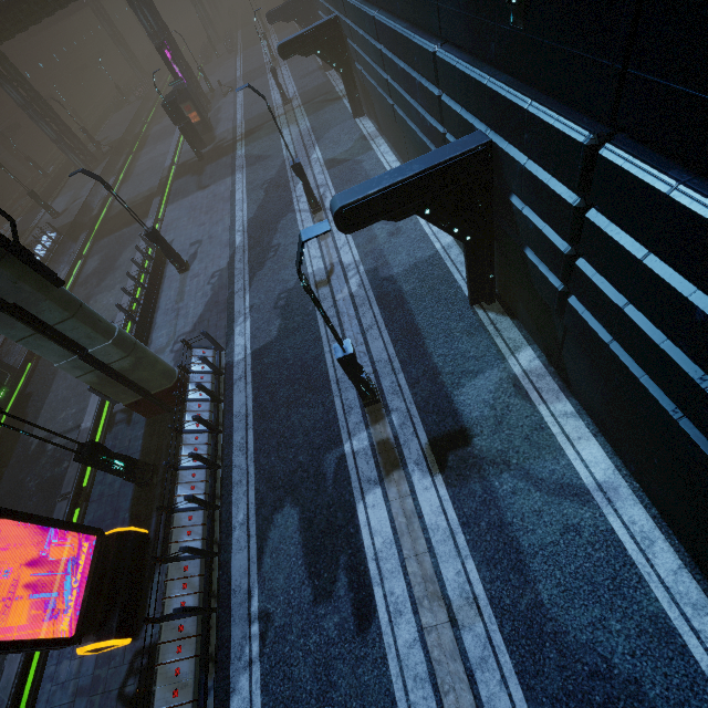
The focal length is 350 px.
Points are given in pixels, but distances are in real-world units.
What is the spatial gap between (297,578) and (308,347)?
22.5ft

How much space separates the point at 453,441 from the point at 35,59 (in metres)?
84.5

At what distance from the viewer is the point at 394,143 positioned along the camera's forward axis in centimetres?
1795

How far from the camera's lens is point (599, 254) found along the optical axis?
5.35 m

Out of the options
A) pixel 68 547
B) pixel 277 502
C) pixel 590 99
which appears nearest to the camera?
pixel 590 99

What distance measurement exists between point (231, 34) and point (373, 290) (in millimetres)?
63509

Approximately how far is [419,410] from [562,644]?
5.33m

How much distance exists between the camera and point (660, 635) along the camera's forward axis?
5992mm

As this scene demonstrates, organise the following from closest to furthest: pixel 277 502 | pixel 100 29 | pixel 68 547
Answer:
1. pixel 277 502
2. pixel 68 547
3. pixel 100 29

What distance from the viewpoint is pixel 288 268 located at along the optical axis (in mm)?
15594

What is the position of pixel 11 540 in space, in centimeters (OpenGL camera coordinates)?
(-1285, -699, -1328)

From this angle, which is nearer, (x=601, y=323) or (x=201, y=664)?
(x=601, y=323)

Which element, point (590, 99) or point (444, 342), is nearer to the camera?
point (590, 99)

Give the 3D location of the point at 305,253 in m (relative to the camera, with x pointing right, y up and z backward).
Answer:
(-2.15, 4.46, -15.78)

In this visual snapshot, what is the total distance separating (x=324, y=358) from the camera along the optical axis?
1192 centimetres

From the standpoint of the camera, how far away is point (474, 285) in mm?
10531

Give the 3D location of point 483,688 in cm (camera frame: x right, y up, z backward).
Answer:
(232, -598, -633)

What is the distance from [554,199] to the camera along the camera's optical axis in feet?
19.4

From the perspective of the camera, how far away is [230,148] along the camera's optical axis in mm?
26922

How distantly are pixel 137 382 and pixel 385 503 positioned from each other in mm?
8623

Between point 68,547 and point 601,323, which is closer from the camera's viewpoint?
point 601,323

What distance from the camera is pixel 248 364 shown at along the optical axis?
12953 mm

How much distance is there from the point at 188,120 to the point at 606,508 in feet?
112
